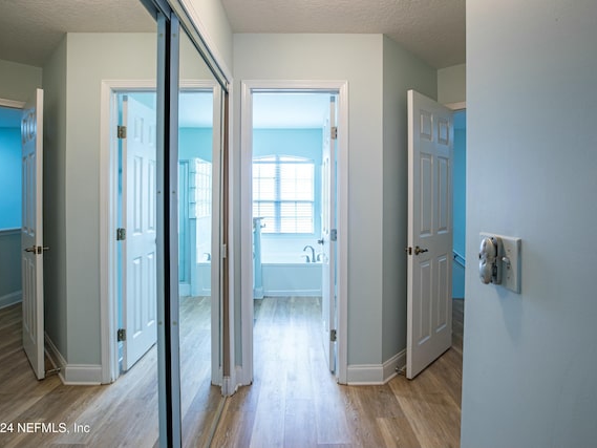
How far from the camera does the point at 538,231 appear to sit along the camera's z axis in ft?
1.91

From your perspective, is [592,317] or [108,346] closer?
[592,317]

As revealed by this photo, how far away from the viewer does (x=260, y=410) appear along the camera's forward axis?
6.78 ft

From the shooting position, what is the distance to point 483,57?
79cm

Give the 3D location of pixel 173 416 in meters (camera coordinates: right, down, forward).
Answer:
(-0.47, 0.73, 1.30)

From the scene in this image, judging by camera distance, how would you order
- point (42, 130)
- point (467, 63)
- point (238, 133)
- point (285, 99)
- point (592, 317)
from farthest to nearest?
point (285, 99) > point (238, 133) > point (467, 63) > point (42, 130) > point (592, 317)

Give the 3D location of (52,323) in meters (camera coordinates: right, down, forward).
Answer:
(-0.55, 0.23, 0.79)

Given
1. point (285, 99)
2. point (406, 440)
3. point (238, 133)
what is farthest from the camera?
point (285, 99)

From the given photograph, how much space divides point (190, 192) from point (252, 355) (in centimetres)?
132

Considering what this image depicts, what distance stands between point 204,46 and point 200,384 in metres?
1.69

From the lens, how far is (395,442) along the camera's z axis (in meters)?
1.76

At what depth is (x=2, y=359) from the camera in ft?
1.99

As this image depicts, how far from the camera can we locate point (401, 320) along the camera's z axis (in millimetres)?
2535

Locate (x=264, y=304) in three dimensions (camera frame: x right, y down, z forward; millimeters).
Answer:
(-415, 1011, 4270)

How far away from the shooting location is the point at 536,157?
59 centimetres

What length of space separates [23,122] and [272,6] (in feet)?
5.94

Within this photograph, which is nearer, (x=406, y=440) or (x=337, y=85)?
(x=406, y=440)

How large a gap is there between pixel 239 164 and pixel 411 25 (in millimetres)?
1463

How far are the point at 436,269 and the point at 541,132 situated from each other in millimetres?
2237

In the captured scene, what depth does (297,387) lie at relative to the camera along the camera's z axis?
2.31m

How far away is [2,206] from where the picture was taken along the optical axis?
1.92 feet

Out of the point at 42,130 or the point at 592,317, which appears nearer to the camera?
the point at 592,317

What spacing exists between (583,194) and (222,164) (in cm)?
195
